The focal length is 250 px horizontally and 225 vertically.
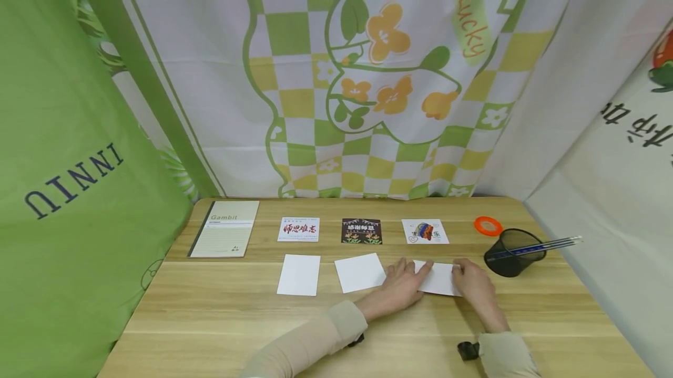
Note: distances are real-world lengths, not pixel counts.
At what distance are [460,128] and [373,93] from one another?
0.838 feet

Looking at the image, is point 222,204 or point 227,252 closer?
point 227,252

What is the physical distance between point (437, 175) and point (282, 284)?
54.0cm

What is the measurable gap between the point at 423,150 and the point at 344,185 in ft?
0.84

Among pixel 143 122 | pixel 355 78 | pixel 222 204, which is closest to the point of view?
pixel 355 78

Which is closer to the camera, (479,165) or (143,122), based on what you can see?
(143,122)

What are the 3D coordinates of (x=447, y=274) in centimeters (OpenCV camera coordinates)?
(26.2, 21.5, 57.7)

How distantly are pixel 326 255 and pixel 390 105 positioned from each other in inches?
16.76

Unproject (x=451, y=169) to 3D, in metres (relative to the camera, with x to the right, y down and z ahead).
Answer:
(0.340, -0.062, 0.722)

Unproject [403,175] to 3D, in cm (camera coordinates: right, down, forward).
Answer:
(19.2, -4.1, 68.5)

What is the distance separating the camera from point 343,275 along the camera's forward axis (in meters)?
0.60

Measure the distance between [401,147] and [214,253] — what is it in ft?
1.83

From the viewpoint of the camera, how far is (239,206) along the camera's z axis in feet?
2.54

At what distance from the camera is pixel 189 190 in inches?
30.94

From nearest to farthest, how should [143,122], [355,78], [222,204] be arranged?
[355,78], [143,122], [222,204]

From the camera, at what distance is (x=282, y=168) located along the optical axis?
26.79 inches

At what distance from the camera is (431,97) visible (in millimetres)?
516

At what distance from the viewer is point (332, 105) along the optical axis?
53.8cm

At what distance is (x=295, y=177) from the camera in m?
0.71

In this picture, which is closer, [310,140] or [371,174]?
[310,140]

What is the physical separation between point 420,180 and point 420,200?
3.36 inches

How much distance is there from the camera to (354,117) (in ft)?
1.80

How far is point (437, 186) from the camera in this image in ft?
2.57
